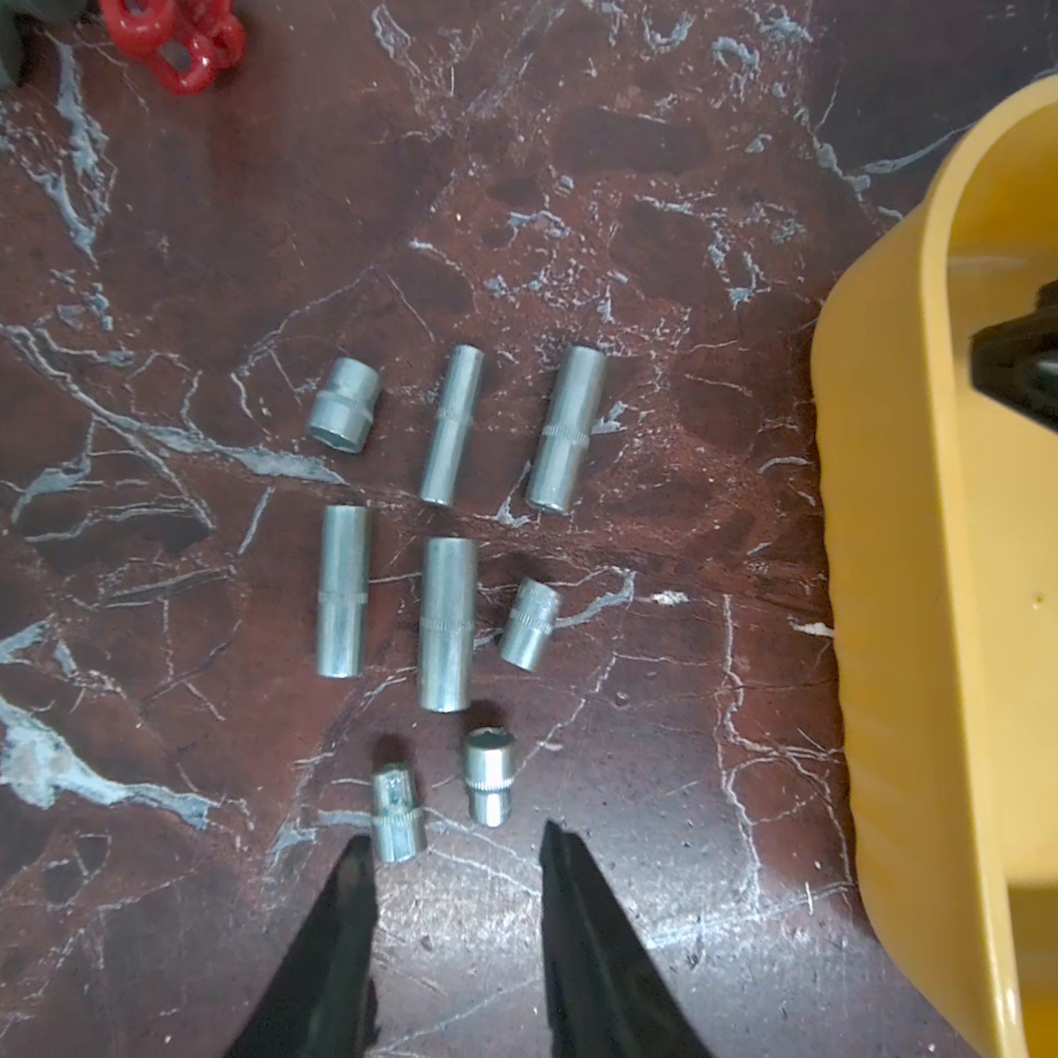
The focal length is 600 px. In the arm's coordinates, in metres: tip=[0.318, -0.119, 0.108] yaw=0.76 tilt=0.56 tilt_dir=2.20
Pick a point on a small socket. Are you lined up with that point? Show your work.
Small socket: pixel (490, 750)
Spot straight below the gripper: (438, 716)
Offset right in the picture ≈ 0.015 m
Offset up in the picture ≈ -0.006 m
Picture right, in the arm's axes = (cos(yaw), sin(yaw)) = (cos(0.76), sin(0.76)) = (0.725, 0.689)
Picture up, in the arm's axes = (-sin(yaw), cos(yaw)) = (-0.689, 0.725)
Move = offset right × picture right + offset up × picture up = 0.015 × (0.725, 0.689) + (-0.006) × (-0.689, 0.725) = (0.015, 0.006) m
New position = tip + move = (0.318, -0.119) + (0.015, 0.006) = (0.333, -0.113) m
Distance to move = √(0.015² + 0.006²) = 0.016 m
Lined up (within 0.02 m)? 0.016 < 0.02, so yes
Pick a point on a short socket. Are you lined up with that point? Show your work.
Short socket: pixel (341, 417)
Spot straight below the gripper: (438, 716)
Offset right in the picture ≈ -0.029 m
Offset up in the picture ≈ 0.086 m
Picture right, in the arm's axes = (cos(yaw), sin(yaw)) = (cos(0.76), sin(0.76)) = (0.725, 0.689)
Picture up, in the arm's axes = (-sin(yaw), cos(yaw)) = (-0.689, 0.725)
Move = offset right × picture right + offset up × picture up = -0.029 × (0.725, 0.689) + 0.086 × (-0.689, 0.725) = (-0.080, 0.042) m
New position = tip + move = (0.318, -0.119) + (-0.080, 0.042) = (0.238, -0.077) m
Distance to move = √((-0.080)² + 0.042²) = 0.090 m
Lined up (within 0.02 m)? 0.090 ≥ 0.02, so no
